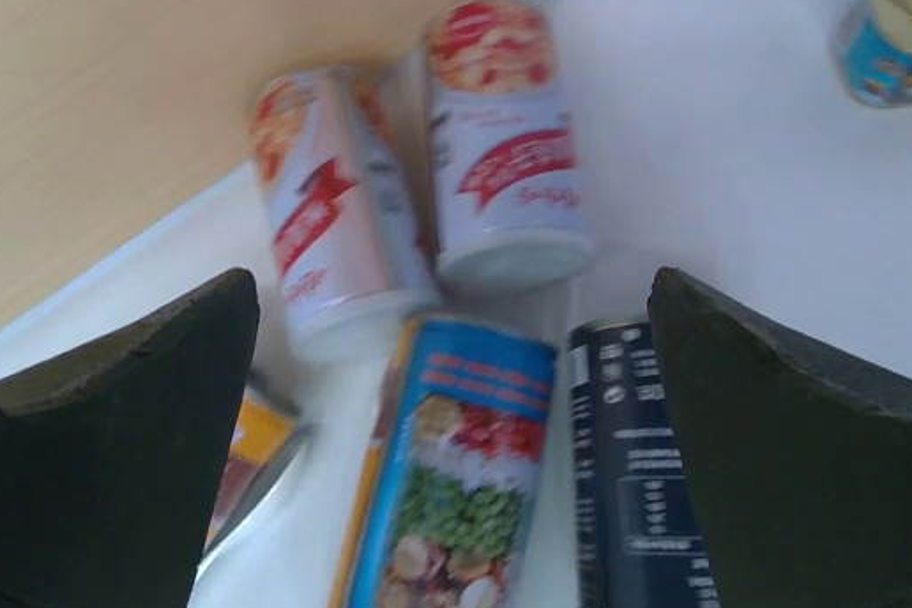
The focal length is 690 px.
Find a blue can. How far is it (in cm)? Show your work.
Position in the image: (437, 554)
Edges: (380, 470), (535, 497)
Apparent size = √((535 − 380)² + (497 − 470)²) = 157 px
Physical size ≈ 5.5 cm
Depth = focal length × physical size ÷ apparent size = 690 × 5.5 ÷ 157 = 24.2 cm
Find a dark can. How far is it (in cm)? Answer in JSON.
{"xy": [644, 562], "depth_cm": 20.7}
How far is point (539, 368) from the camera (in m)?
0.254
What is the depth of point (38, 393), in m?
0.083
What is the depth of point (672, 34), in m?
0.361
